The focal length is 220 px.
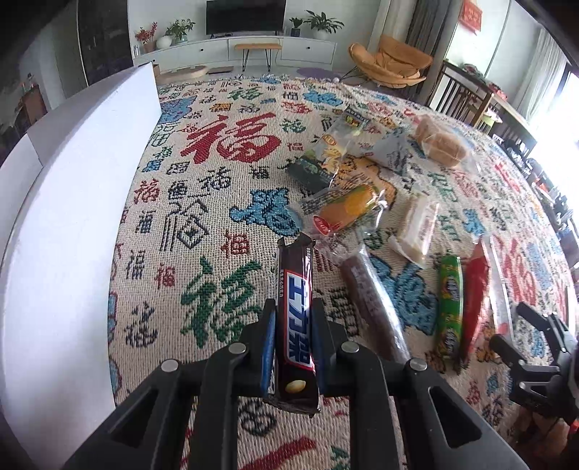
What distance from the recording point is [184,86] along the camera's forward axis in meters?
0.338

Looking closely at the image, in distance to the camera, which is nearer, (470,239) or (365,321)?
(365,321)

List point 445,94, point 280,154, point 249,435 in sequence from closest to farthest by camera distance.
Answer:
point 249,435 → point 280,154 → point 445,94

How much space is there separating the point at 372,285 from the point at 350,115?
265 millimetres

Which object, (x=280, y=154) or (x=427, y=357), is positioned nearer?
(x=427, y=357)

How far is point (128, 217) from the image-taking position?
172 millimetres

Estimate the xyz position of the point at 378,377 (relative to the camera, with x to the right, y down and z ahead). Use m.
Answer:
(0.027, 0.041, 0.058)

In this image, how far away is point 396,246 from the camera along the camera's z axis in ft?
0.562

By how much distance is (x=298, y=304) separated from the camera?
0.361 feet

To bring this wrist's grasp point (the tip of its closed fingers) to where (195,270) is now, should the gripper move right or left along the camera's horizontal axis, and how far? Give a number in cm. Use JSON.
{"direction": "left", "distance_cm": 7.3}

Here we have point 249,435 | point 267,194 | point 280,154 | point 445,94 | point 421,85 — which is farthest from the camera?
point 421,85

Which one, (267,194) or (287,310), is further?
(267,194)

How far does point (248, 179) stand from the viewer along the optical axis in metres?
0.205

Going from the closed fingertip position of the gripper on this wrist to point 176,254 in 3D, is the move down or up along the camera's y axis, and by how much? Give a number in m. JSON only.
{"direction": "up", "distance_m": 0.030}

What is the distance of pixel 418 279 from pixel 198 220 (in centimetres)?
19.8

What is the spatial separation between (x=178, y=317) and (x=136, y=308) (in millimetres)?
38

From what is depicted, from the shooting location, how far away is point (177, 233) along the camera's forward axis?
0.170 meters

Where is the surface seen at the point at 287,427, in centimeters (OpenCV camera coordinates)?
(-0.3, 11.4, 10.9)

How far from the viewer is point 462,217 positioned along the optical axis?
0.738ft

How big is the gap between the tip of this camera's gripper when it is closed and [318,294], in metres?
0.034

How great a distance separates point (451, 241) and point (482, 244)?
1.53 inches

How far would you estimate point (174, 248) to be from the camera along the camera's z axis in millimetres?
163

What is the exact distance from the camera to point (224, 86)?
33.6 centimetres

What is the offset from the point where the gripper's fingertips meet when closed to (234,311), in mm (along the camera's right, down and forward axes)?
(-40, 8, 15)

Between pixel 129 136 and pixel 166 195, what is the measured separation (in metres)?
0.092

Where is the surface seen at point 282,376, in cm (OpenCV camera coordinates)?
(-0.5, 6.0, 9.3)

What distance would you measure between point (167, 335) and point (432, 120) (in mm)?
437
